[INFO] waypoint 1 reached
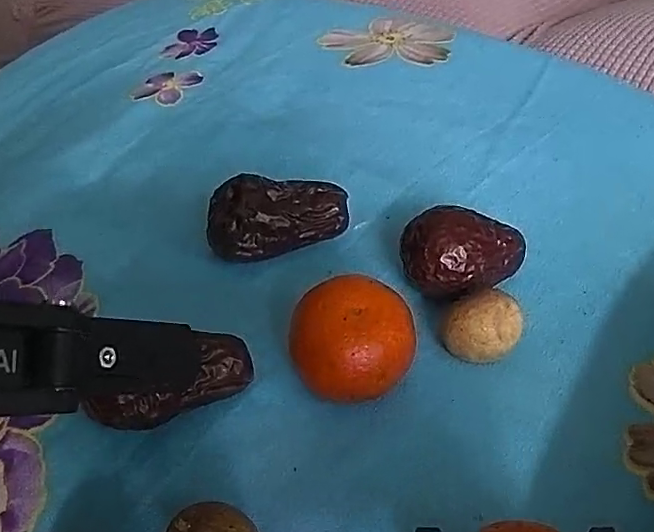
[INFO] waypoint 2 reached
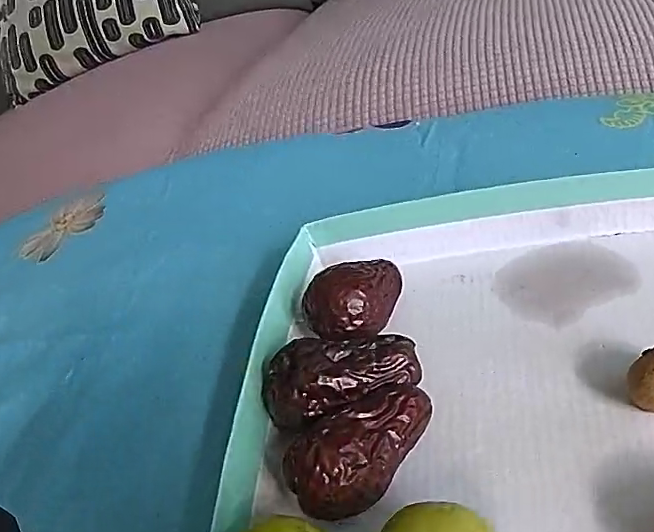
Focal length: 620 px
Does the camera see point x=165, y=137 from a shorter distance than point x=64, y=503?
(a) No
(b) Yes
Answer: a
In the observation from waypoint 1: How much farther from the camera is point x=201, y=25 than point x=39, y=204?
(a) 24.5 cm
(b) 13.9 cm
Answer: b
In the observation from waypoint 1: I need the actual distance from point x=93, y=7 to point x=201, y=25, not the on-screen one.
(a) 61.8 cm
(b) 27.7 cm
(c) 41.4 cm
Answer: c
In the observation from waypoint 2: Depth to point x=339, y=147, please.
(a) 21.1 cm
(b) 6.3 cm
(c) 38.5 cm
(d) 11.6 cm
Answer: c
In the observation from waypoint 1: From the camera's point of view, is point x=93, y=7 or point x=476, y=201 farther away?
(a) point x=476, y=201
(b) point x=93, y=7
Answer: b
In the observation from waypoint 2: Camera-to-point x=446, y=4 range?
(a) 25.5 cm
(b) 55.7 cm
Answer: b
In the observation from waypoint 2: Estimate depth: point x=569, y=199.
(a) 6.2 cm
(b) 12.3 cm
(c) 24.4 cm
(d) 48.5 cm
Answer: c
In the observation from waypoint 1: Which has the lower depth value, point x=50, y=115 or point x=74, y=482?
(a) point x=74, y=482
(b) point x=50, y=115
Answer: a
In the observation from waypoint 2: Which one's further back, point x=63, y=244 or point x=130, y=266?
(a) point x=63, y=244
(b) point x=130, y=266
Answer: a
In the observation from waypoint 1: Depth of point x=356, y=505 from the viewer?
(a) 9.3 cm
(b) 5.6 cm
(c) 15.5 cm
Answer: c
